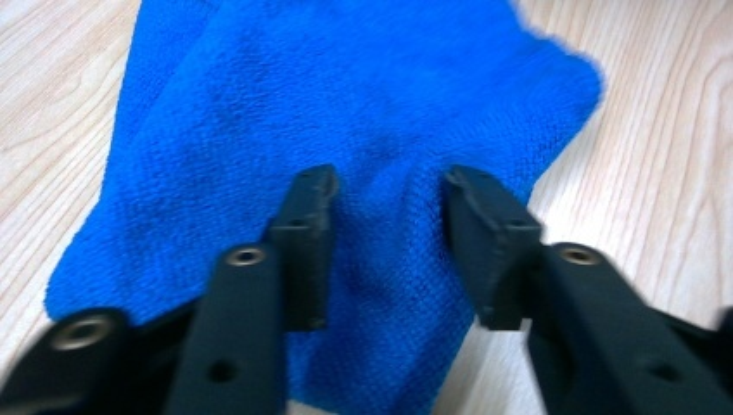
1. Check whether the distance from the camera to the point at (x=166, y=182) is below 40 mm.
nope
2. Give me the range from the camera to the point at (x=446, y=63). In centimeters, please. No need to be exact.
Depth: 14 cm.
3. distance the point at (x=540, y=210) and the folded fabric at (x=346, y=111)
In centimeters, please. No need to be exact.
Estimated: 7 cm.
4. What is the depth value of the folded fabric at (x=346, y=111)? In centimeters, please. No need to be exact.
Somewhere near 12 cm.
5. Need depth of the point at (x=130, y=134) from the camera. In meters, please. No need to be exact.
It's roughly 0.12 m from the lens.
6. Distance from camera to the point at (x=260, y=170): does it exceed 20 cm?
nope
